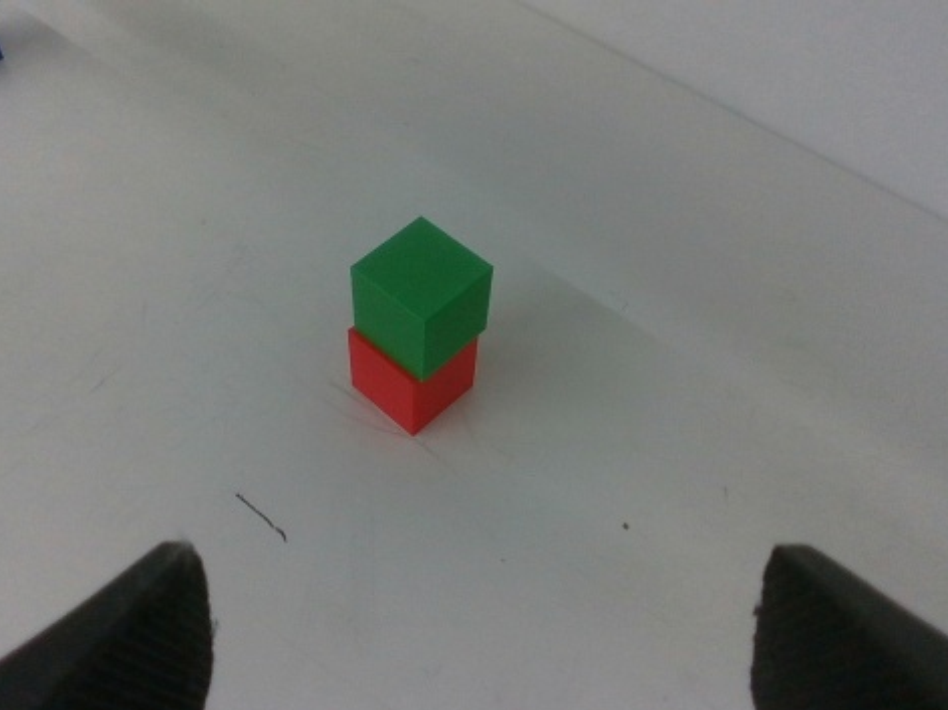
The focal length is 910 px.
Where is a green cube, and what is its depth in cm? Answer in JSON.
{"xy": [423, 280], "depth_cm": 43.5}
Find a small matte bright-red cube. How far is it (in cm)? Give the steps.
Position in the image: (409, 399)
Opposite edges: (353, 378), (467, 388)
Apparent size = sqrt((467 - 353)^2 + (388 - 378)^2) = 114 px
True size: about 6.4 cm
Depth = focal length * true size / apparent size = 910 * 6.4 / 114 = 51.1 cm
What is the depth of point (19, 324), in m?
0.54
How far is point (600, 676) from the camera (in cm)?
43.5
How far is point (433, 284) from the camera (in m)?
0.43
